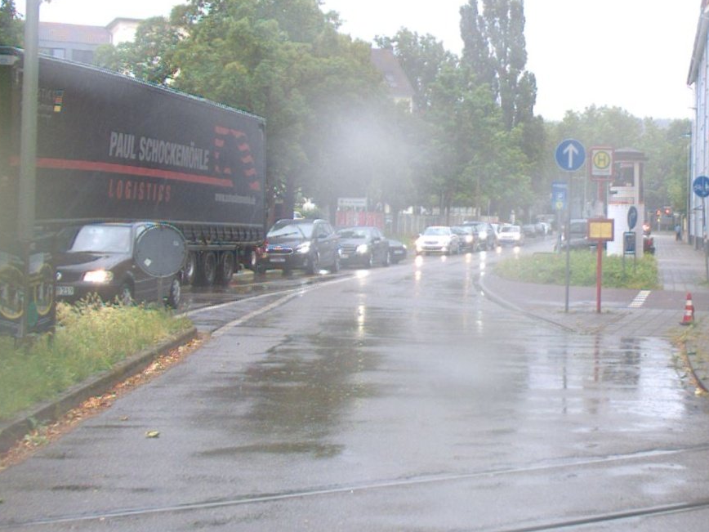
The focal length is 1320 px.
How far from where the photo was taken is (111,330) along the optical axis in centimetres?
1380

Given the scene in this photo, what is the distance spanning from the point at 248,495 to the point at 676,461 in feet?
9.89

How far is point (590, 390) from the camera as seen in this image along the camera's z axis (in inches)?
976

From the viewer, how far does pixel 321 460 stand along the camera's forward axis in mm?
8898

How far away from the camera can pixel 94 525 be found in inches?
275

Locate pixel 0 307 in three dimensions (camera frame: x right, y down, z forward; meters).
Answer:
(-3.19, 0.35, 12.57)

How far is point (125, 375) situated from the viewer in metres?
13.0

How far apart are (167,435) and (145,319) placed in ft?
18.6

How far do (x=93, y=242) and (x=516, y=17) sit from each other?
8691mm

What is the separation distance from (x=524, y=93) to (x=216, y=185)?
922 cm

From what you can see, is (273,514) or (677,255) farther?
(677,255)

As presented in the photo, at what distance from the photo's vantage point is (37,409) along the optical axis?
10.2 m

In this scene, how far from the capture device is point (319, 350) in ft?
217

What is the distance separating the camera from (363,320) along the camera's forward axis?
66.3m

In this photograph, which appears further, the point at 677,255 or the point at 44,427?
the point at 677,255

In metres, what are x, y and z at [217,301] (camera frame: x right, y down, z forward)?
(-2.40, 0.60, 23.94)

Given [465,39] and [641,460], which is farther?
[465,39]

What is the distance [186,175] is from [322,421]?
63.5 feet

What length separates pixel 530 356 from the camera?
2479 centimetres

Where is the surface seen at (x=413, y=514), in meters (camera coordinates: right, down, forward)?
(0.33, 1.30, 7.33)

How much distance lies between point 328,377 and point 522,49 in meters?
42.7

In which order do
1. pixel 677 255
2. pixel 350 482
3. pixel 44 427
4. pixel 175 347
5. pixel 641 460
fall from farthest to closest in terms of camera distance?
pixel 677 255 → pixel 175 347 → pixel 44 427 → pixel 641 460 → pixel 350 482

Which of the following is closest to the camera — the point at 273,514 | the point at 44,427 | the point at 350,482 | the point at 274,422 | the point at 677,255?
the point at 273,514
